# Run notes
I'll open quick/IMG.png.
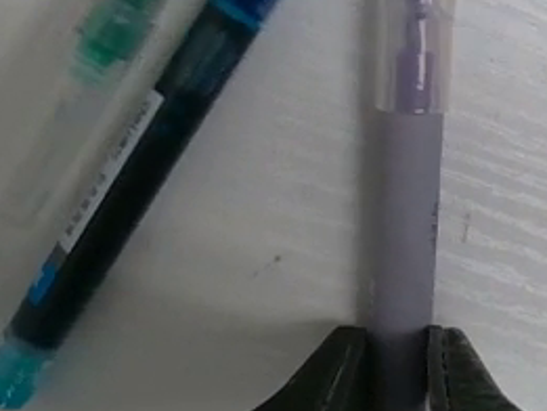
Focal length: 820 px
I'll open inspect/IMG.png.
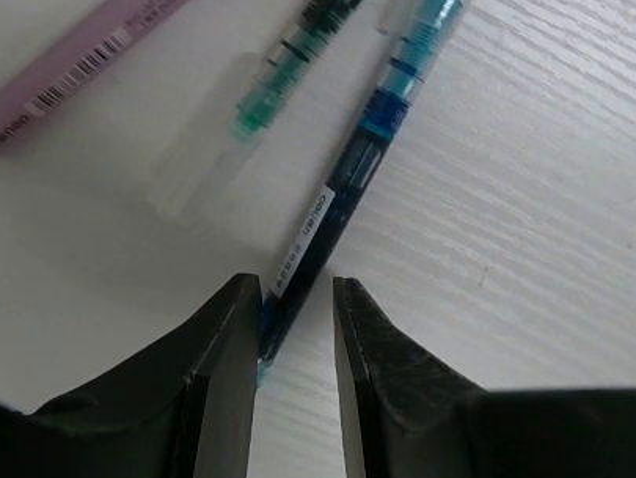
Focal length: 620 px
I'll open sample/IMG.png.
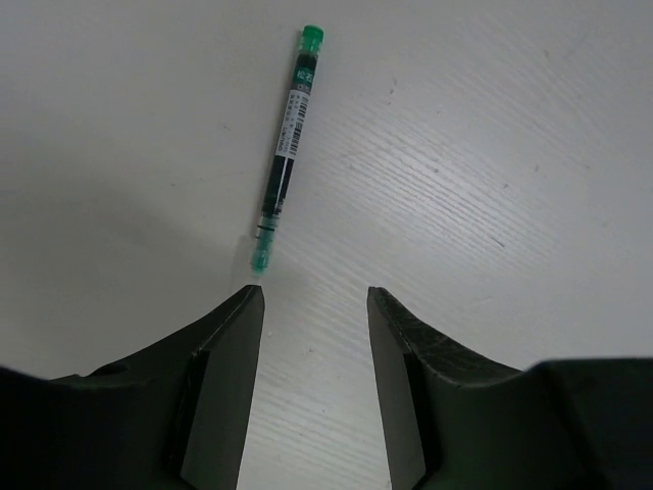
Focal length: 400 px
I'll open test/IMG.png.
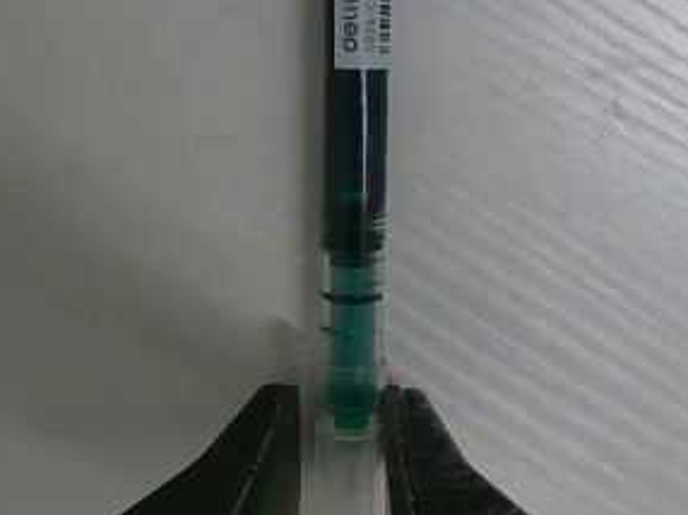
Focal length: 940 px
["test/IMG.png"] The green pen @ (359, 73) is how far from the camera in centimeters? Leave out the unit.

13.6

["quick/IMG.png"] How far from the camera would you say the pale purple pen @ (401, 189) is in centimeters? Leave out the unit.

14.1

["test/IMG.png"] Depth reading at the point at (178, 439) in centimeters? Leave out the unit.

15.2

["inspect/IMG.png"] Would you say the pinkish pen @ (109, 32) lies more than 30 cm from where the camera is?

no

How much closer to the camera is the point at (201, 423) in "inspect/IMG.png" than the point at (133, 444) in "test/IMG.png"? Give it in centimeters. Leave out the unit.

7.0

